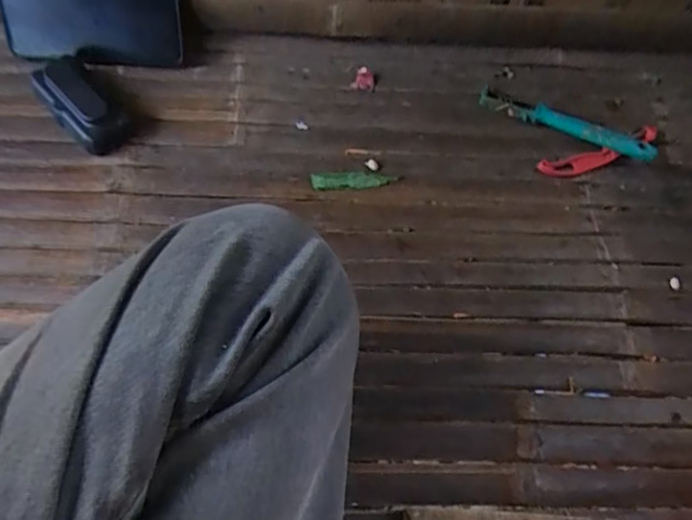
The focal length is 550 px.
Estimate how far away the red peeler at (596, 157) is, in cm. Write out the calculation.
Endpoints: (540, 173), (657, 134)
Actual span ≈ 12.0 cm
Span in the image = √((657 - 540)² + (173 - 134)²) = 123 px
Distance from the camera = focal length × actual span / span in the image = 550 × 12.0 / 123 = 53.7 cm
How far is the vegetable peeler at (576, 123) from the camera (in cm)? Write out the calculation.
Endpoints: (480, 94), (657, 155)
Actual span ≈ 18.2 cm
Span in the image = √((657 - 480)² + (155 - 94)²) = 187 px
Distance from the camera = focal length × actual span / span in the image = 550 × 18.2 / 187 = 53.5 cm
